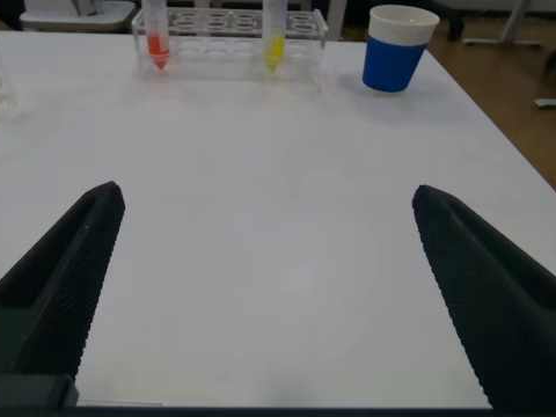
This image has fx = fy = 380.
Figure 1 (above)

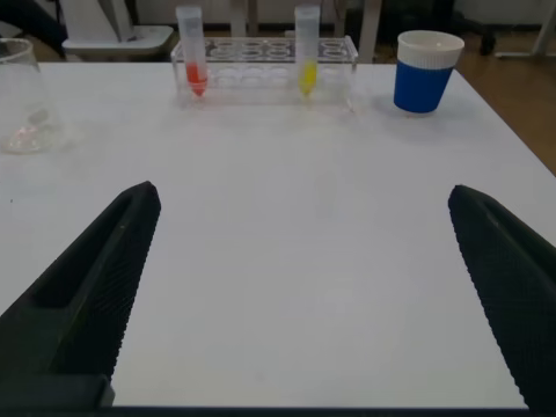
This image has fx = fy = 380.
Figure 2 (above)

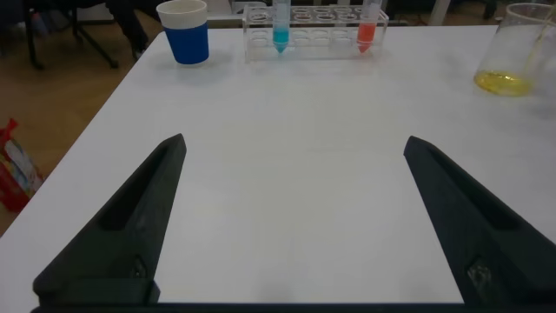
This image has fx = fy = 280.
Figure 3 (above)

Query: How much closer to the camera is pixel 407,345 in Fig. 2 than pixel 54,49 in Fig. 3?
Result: 206.0 cm.
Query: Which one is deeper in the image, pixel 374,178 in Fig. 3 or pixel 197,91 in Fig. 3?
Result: Pixel 197,91 in Fig. 3.
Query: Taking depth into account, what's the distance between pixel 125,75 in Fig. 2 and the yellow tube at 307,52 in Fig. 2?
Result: About 31.8 cm.
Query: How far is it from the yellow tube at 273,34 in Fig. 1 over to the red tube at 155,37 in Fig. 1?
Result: About 14.7 cm.
